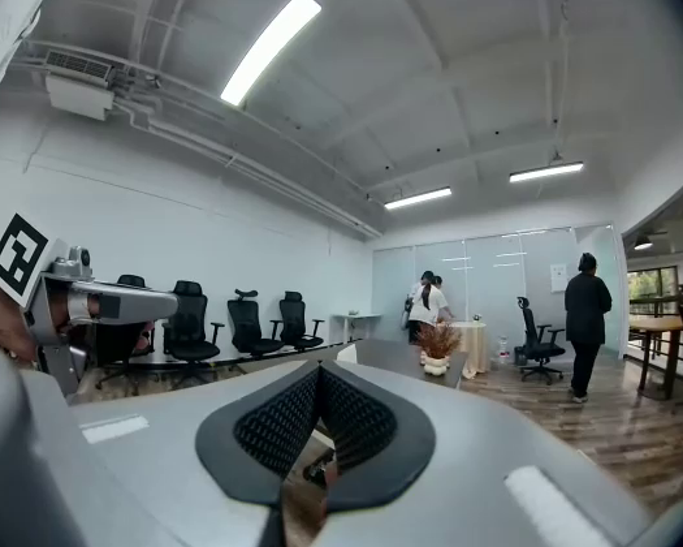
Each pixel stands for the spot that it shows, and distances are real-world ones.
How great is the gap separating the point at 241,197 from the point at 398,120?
2.720 meters

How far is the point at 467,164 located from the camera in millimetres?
3137

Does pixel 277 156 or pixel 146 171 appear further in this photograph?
pixel 277 156

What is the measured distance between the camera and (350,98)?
7.074ft

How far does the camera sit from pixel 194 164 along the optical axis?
6.745ft

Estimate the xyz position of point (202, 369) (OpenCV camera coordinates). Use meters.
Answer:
(-1.706, 1.237, 1.993)

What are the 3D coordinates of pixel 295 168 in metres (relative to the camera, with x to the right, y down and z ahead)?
(-0.824, -1.956, 3.302)

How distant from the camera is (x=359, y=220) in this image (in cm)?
401.7

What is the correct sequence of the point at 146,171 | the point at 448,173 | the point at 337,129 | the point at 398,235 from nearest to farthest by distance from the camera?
1. the point at 146,171
2. the point at 337,129
3. the point at 448,173
4. the point at 398,235

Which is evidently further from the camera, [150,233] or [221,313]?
[221,313]

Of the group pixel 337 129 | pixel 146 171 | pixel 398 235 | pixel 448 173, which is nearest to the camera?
pixel 146 171

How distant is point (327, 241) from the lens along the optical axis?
160.03 inches

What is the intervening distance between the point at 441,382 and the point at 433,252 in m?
3.685

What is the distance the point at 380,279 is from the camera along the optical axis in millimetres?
4724

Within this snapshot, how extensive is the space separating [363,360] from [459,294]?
10.774ft

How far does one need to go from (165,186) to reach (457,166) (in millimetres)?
4797

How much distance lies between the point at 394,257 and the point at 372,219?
119.7 cm

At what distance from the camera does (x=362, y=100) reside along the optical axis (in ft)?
7.191

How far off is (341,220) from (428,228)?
1.949m

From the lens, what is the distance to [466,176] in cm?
346.1

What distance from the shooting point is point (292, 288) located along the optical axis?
3.309 m

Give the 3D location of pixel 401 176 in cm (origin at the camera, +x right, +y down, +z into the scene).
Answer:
(119.1, -185.7, 351.4)

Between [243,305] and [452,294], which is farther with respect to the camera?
[452,294]
